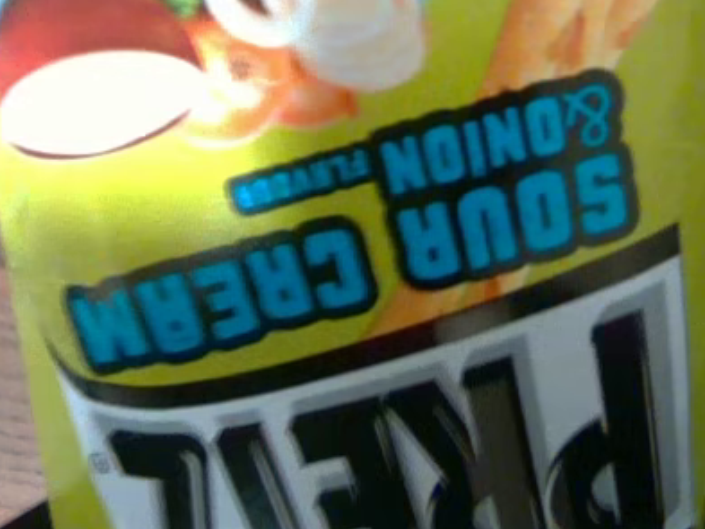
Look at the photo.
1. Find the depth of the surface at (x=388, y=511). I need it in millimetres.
From the lens, the surface at (x=388, y=511) is about 60 mm away.
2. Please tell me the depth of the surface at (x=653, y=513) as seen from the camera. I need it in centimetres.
Relative to the camera, the surface at (x=653, y=513) sits at a depth of 6.1 cm.
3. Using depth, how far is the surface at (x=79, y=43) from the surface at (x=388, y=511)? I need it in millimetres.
In the real scene, the surface at (x=79, y=43) and the surface at (x=388, y=511) are separated by 52 mm, point to point.
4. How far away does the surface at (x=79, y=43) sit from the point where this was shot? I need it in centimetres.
The surface at (x=79, y=43) sits 4.9 cm from the camera.
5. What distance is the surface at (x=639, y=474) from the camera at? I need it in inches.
In camera coordinates, the surface at (x=639, y=474) has a depth of 2.3 in.
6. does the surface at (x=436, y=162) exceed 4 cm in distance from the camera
Yes.
